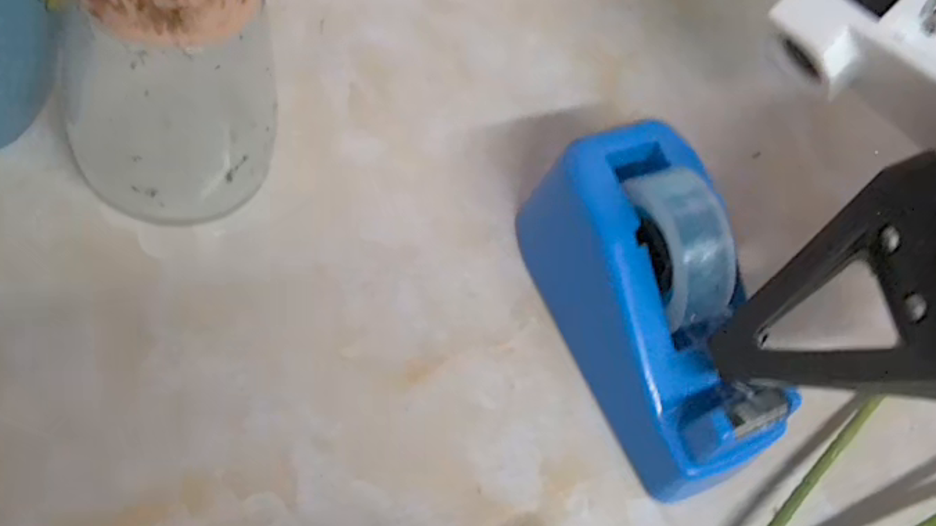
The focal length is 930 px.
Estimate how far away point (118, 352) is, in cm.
29.0
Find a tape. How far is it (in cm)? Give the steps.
Pixel: (669, 195)
Endpoints: (663, 169), (714, 323)
Size in pixels = sqrt((714 - 663)^2 + (323 - 169)^2) = 162 px
Physical size: about 5.1 cm
Depth = focal length * physical size / size in pixels = 930 * 5.1 / 162 = 29.3 cm
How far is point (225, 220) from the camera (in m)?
0.318
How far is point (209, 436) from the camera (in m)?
0.288
